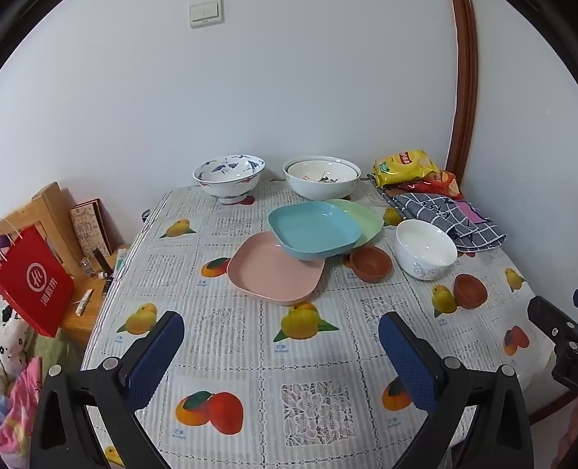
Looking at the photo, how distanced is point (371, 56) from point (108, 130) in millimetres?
806

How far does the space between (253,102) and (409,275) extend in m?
0.553

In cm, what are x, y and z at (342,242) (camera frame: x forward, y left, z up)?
(37.0, -8.7, -1.3)

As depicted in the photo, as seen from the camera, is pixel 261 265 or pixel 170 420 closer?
pixel 170 420

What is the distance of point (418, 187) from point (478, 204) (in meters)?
0.287

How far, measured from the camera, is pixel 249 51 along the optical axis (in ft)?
1.519

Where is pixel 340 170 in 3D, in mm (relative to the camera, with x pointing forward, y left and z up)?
(617, -141, 176)

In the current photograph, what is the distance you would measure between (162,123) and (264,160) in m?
0.324

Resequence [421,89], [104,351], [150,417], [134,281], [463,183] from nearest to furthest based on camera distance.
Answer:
1. [150,417]
2. [104,351]
3. [134,281]
4. [421,89]
5. [463,183]

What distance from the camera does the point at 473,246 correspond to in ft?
1.300

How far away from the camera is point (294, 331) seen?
11.39 inches

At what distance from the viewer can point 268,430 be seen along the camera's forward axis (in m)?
0.183

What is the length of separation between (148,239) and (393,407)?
53.5 centimetres

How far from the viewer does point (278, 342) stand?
0.903 feet

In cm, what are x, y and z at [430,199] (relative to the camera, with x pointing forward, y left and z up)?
(49.2, -34.7, 8.9)

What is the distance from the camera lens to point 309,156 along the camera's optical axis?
0.633m

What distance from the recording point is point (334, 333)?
285 mm

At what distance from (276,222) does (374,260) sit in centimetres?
18.2

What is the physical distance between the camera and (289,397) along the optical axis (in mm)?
216

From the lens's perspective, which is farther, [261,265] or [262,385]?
[261,265]

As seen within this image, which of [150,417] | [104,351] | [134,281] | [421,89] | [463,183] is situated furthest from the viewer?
[463,183]

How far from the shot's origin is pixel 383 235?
1.482ft

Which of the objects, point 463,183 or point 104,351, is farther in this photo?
point 463,183
